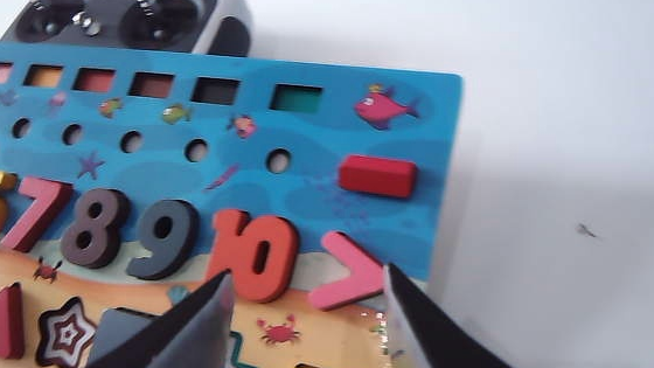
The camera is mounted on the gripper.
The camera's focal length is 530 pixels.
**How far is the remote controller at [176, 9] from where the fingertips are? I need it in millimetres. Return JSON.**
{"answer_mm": 259}

